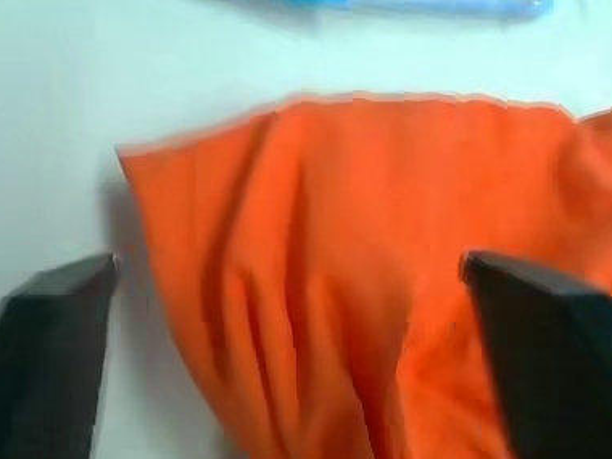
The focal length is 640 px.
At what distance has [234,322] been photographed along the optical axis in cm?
10.7

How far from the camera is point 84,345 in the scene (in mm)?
83

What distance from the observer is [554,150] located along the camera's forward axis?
7.29 inches

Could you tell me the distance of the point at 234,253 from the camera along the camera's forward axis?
113mm

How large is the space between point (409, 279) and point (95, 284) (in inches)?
2.32

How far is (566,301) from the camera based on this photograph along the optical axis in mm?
78

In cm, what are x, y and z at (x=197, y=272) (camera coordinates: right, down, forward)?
(-2.0, 0.8, 11.4)

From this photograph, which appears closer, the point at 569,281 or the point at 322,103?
the point at 569,281

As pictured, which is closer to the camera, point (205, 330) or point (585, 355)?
point (585, 355)

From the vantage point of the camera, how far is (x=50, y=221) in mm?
130

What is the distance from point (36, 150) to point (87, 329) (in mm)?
68

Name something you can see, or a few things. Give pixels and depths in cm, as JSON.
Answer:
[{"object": "orange cloth", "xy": [411, 318], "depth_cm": 12.1}]

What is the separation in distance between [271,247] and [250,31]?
87mm

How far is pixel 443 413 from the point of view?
0.12 m

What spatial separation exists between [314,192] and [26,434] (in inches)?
2.96

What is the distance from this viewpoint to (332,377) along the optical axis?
0.348 ft

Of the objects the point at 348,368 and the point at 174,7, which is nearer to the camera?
the point at 348,368

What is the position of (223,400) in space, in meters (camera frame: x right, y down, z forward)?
(-0.014, 0.029, 0.108)
